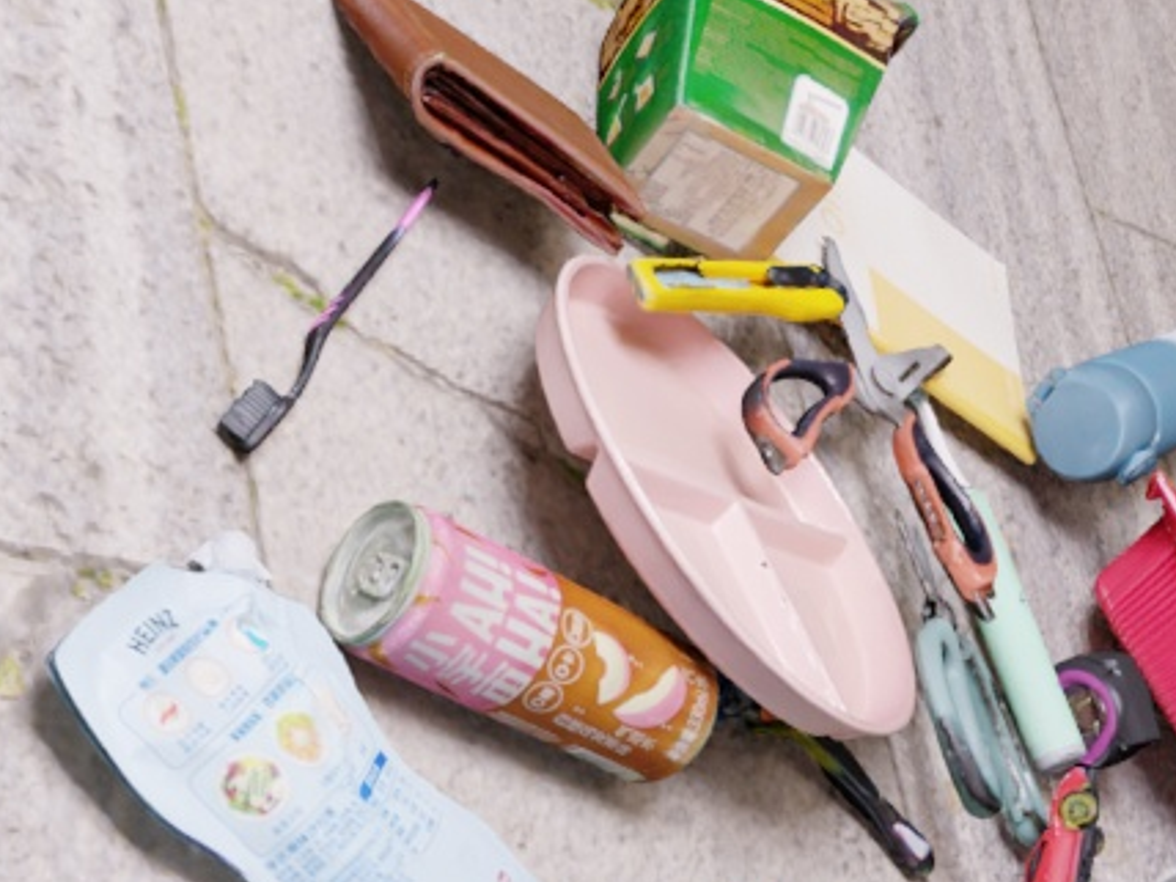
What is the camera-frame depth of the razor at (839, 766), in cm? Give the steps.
Edge pixels: (719, 681), (936, 863)
Real size across the line of sight ≈ 12.0 cm
Size in the image = √((936 - 719)² + (863 - 681)²) = 283 px
Focal length ≈ 2520 px
Depth = focal length · real size / size in the image = 2520 · 12.0 / 283 = 106.9 cm
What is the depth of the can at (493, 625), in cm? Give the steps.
Edge pixels: (333, 552), (709, 740)
Real size across the line of sight ≈ 15.3 cm
Size in the image = √((709 - 333)² + (740 - 552)²) = 420 px
Depth = focal length · real size / size in the image = 2520 · 15.3 / 420 = 91.8 cm
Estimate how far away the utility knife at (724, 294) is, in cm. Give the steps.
Edge pixels: (630, 279), (844, 295)
Real size across the line of sight ≈ 9.2 cm
Size in the image = √((844 - 630)² + (295 - 279)²) = 215 px
Depth = focal length · real size / size in the image = 2520 · 9.2 / 215 = 107.8 cm
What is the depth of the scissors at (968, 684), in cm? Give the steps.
Edge pixels: (912, 545), (1036, 843)
Real size across the line of sight ≈ 14.3 cm
Size in the image = √((1036 - 912)² + (843 - 545)²) = 323 px
Depth = focal length · real size / size in the image = 2520 · 14.3 / 323 = 111.6 cm
